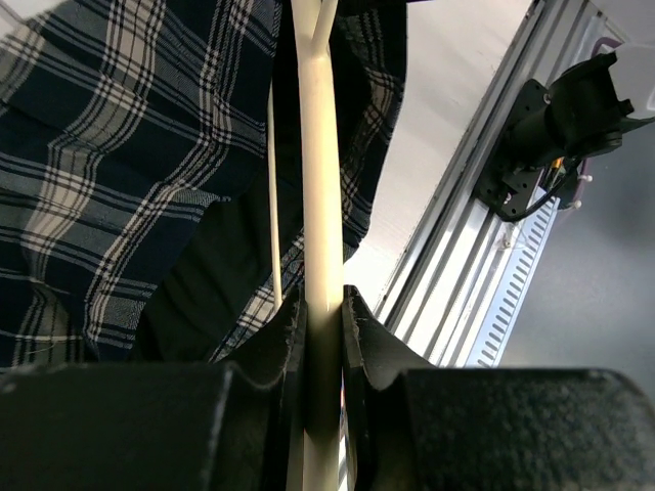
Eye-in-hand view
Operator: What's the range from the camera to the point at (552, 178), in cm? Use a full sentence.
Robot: The distance from the camera to the point at (552, 178) is 51.7 centimetres.
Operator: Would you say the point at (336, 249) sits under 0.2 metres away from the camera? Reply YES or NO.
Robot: YES
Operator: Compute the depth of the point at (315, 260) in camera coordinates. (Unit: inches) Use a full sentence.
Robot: The point at (315, 260) has a depth from the camera of 4.9 inches.
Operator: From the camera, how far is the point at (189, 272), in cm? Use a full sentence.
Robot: Measured from the camera, the point at (189, 272) is 32.2 centimetres away.
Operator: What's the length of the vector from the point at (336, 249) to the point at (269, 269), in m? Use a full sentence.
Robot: The point at (336, 249) and the point at (269, 269) are 0.218 metres apart.
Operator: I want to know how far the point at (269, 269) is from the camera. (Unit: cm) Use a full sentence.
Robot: Measured from the camera, the point at (269, 269) is 33.8 centimetres away.
